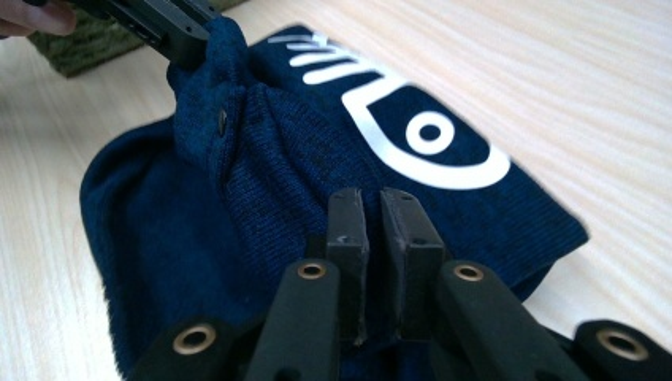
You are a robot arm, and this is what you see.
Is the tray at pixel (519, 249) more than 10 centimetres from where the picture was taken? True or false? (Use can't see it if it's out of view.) can't see it
What's the distance from my viewpoint to point (57, 227)? Answer in cm. Just the number. 19.5
How far away from the viewer does the cloth at pixel (183, 230) sit? Answer in cm. Just the number. (Use can't see it if it's out of view.) 17.5
distance camera point (42, 116)
Answer in cm. Just the number. 25.2
